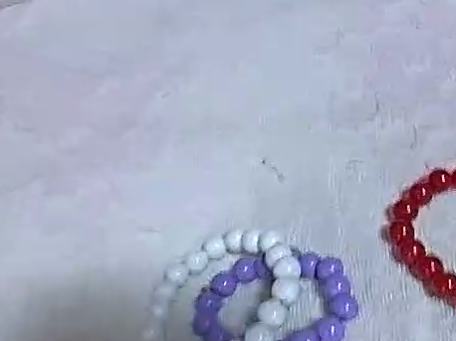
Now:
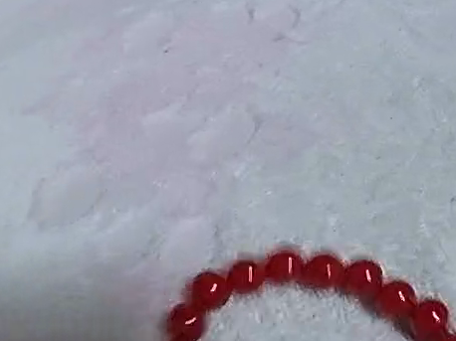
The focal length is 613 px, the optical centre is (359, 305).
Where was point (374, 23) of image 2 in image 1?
out of view
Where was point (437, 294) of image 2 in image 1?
out of view
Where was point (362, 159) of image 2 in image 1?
out of view
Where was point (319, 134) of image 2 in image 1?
out of view
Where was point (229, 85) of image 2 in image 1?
out of view
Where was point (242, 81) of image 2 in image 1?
out of view
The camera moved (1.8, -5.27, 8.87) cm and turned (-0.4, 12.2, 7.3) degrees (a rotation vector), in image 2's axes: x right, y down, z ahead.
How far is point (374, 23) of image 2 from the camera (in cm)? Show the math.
Match in image 1: out of view, so can't triangulate
Depth ≈ 21.0 cm
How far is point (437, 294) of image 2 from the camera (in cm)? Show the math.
Match in image 1: out of view, so can't triangulate
Depth ≈ 14.9 cm
